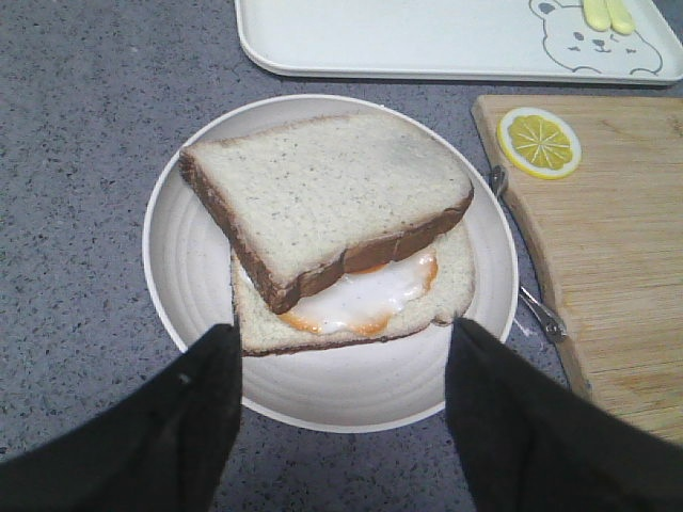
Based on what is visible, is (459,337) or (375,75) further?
(375,75)

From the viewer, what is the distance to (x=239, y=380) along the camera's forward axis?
0.361ft

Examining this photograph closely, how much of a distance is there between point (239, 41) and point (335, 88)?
0.08 m

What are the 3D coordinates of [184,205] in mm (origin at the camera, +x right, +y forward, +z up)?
(-87, 288, 15)

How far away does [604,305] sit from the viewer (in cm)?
30.4

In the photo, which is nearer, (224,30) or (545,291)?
(545,291)

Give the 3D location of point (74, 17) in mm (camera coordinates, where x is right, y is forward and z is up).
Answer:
(-181, 357, 145)

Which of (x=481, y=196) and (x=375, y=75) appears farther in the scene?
(x=375, y=75)

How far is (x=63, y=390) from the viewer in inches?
9.47

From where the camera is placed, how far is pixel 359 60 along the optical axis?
388 mm

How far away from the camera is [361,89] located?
14.85 inches

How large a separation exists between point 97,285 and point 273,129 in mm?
125

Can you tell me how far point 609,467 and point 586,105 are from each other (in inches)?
14.89

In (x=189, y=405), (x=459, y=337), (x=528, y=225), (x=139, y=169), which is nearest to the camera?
(x=189, y=405)

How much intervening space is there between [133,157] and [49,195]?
0.05 metres

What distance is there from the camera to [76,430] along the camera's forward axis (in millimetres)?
74

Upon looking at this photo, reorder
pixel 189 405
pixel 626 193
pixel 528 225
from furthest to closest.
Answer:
pixel 626 193 → pixel 528 225 → pixel 189 405

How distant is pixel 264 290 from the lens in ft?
0.77

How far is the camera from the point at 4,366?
0.24 m

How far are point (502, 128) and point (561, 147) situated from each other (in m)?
0.04

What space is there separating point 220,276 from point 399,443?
0.12 m

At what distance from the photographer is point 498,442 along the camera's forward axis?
8.9cm

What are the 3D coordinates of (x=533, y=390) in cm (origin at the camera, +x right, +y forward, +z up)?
(3.0, 8.4, -2.5)
